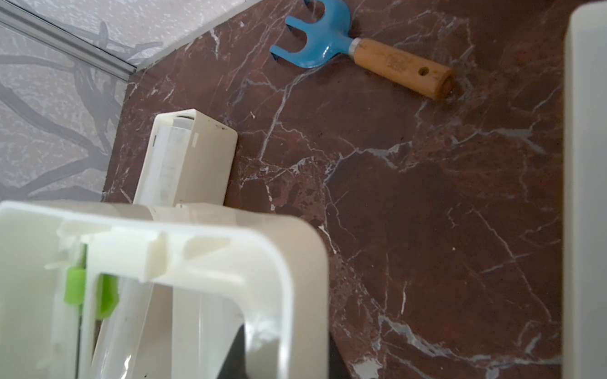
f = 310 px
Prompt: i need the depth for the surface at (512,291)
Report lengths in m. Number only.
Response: 0.194

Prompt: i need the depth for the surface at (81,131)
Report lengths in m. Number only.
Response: 0.587

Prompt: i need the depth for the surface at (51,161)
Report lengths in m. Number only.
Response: 0.549

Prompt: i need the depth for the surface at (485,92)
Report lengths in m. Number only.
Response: 0.218

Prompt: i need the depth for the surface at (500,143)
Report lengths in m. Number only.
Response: 0.209

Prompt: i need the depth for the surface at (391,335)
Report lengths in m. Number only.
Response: 0.228

